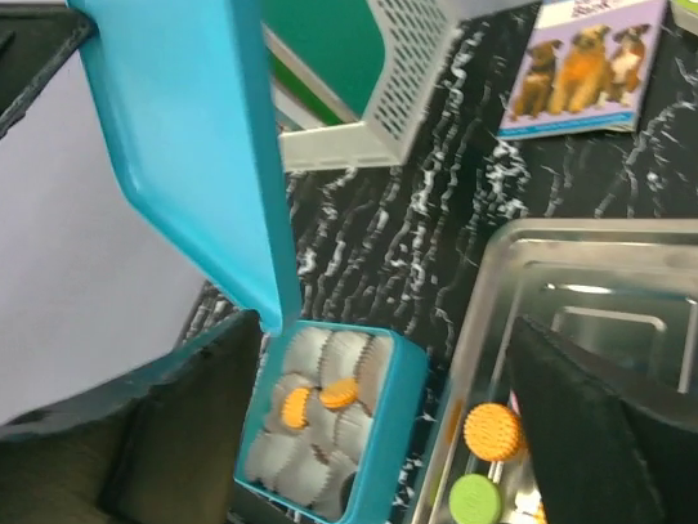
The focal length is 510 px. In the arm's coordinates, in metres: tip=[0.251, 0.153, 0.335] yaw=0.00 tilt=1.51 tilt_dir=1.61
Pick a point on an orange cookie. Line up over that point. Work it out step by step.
Orange cookie: pixel (343, 390)
Spot straight below the gripper: (642, 495)
Error right in the image: about -0.252 m
Error up in the image: about 0.126 m
Image right, in the arm's axes = (cos(yaw), sin(yaw)) = (cos(0.00), sin(0.00)) = (1.000, 0.000)
Image up, in the arm's axes = (-sin(yaw), cos(yaw)) = (0.000, 1.000)
Move = error right * image right + error up * image up = -0.252 * (1.000, 0.000) + 0.126 * (0.000, 1.000) = (-0.252, 0.126) m
Target = tip + move = (0.251, 0.153) + (-0.252, 0.126) = (-0.001, 0.279) m
Distance to move = sqrt((-0.252)^2 + 0.126^2) = 0.282 m
Lined up before the move (within 0.02 m)? 0.282 >= 0.02, so no
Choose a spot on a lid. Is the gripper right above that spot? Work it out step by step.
Lid: pixel (174, 61)
Spot straight below the gripper: (642, 495)
Error right in the image: about -0.055 m
Error up in the image: about 0.109 m
Image right, in the arm's axes = (cos(yaw), sin(yaw)) = (cos(0.00), sin(0.00)) = (1.000, 0.000)
Image up, in the arm's axes = (-sin(yaw), cos(yaw)) = (0.000, 1.000)
Move = error right * image right + error up * image up = -0.055 * (1.000, 0.000) + 0.109 * (0.000, 1.000) = (-0.055, 0.109) m
Target = tip + move = (0.251, 0.153) + (-0.055, 0.109) = (0.196, 0.262) m
Distance to move = sqrt((-0.055)^2 + 0.109^2) = 0.122 m
Lined up (within 0.02 m)? 0.122 >= 0.02, so no
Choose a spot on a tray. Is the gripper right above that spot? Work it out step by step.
Tray: pixel (680, 300)
Spot straight below the gripper: (642, 495)
Error right in the image: about 0.070 m
Error up in the image: about 0.135 m
Image right, in the arm's axes = (cos(yaw), sin(yaw)) = (cos(0.00), sin(0.00)) = (1.000, 0.000)
Image up, in the arm's axes = (-sin(yaw), cos(yaw)) = (0.000, 1.000)
Move = error right * image right + error up * image up = 0.070 * (1.000, 0.000) + 0.135 * (0.000, 1.000) = (0.070, 0.135) m
Target = tip + move = (0.251, 0.153) + (0.070, 0.135) = (0.321, 0.288) m
Distance to move = sqrt(0.070^2 + 0.135^2) = 0.152 m
Lined up (within 0.02 m)? 0.152 >= 0.02, so no
